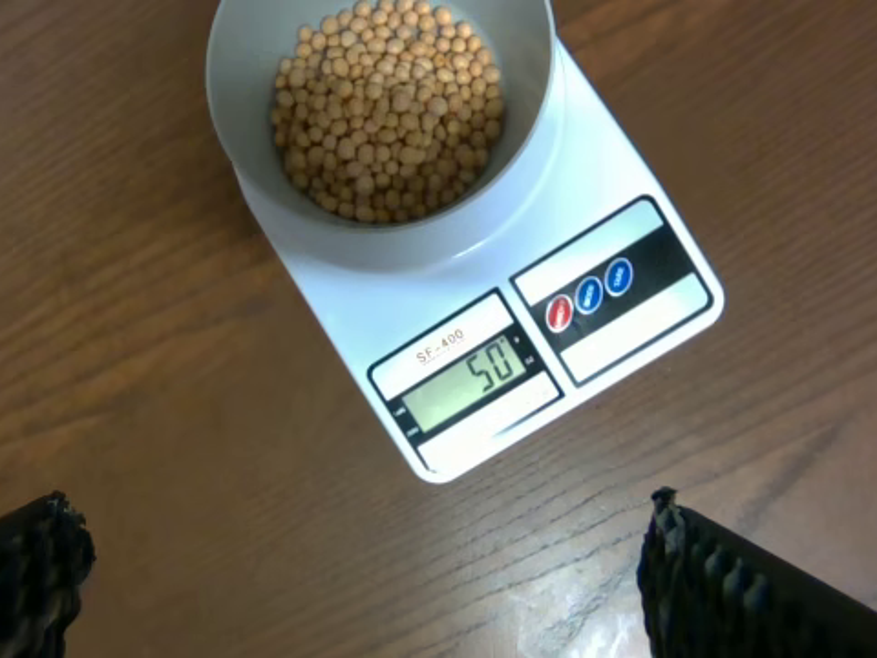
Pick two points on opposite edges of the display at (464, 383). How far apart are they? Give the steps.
True size ~ 5.1 cm
Edges: (414, 415), (515, 353)
Apparent size = sqrt((515 - 414)**2 + (415 - 353)**2) = 119 px
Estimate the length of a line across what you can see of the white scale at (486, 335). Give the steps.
True size ~ 15.0 cm
Edges: (333, 341), (638, 156)
Apparent size = sqrt((638 - 333)**2 + (341 - 156)**2) = 357 px
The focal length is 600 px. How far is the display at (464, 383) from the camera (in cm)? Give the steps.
Distance = focal length * true size / apparent size = 600 * 5.1 / 119 = 25.7 cm
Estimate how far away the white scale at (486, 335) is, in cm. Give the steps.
Distance = focal length * true size / apparent size = 600 * 15.0 / 357 = 25.2 cm
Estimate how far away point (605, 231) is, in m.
0.248
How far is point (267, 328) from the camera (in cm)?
28.9
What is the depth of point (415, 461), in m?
0.260
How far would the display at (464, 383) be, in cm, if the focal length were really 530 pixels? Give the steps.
Distance = focal length * true size / apparent size = 530 * 5.1 / 119 = 22.7 cm
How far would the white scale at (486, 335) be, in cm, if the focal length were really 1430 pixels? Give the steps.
Distance = focal length * true size / apparent size = 1430 * 15.0 / 357 = 60.1 cm
